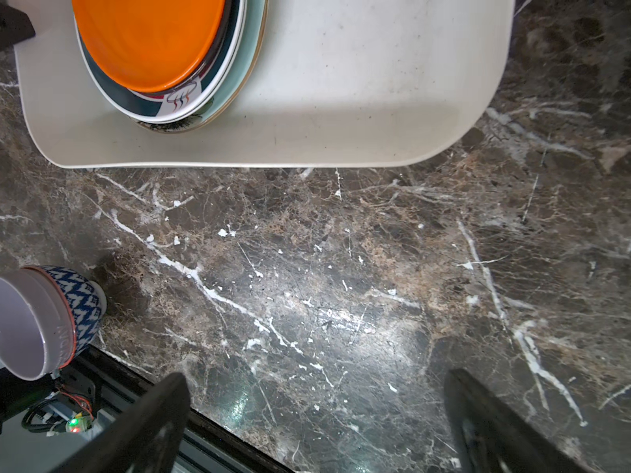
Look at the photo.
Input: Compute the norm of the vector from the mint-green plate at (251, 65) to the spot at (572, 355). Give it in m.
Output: About 0.324 meters, straight-line.
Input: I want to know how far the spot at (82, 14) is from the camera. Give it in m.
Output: I'd say 0.229 meters.
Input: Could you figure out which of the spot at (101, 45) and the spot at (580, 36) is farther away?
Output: My answer is the spot at (101, 45).
